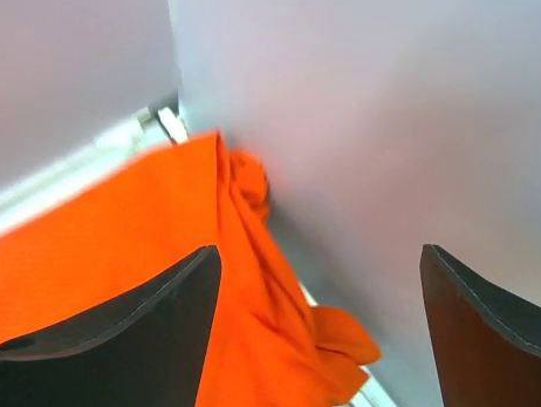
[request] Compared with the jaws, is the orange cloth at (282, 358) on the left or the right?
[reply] left
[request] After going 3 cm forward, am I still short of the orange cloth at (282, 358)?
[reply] Nope.
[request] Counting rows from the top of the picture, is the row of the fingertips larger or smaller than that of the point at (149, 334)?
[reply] Smaller.
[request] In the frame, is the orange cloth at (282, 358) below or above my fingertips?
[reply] Below.
